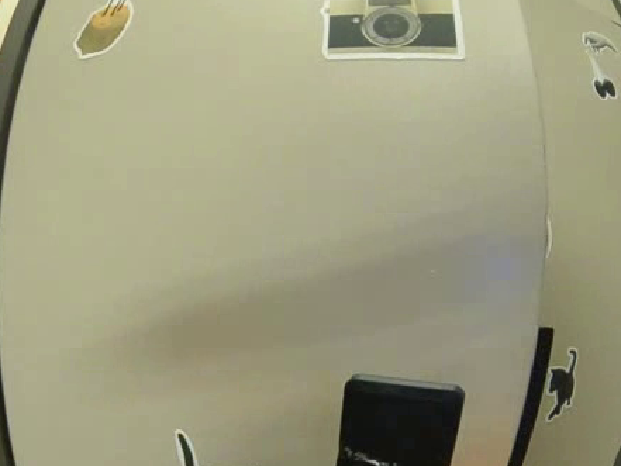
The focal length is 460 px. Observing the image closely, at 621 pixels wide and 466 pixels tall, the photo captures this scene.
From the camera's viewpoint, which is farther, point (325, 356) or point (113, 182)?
point (113, 182)

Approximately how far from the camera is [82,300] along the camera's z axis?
0.150 meters

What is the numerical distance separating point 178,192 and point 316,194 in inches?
1.83

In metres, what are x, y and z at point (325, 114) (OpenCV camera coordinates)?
(0.005, -0.040, 0.131)

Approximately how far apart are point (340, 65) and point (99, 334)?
0.133 metres

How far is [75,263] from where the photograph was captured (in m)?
0.153

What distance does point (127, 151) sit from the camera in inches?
5.92

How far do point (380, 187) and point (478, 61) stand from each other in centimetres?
5.4

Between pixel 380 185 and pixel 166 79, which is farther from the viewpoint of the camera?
pixel 166 79

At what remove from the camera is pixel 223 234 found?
13.6 cm

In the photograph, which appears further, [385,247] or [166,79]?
[166,79]

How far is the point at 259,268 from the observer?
0.131 meters

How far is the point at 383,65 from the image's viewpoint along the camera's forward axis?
0.127 metres

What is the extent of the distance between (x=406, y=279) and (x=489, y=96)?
6.4 centimetres

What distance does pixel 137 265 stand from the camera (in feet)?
0.473

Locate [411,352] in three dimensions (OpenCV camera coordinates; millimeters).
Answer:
(28, 36, 116)

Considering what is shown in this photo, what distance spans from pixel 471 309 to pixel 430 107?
0.064m

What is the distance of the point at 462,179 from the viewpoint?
11.7 centimetres

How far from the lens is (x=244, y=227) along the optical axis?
0.440ft

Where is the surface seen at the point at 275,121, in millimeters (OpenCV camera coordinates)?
(-10, -39, 135)

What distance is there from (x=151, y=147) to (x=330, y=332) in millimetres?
93
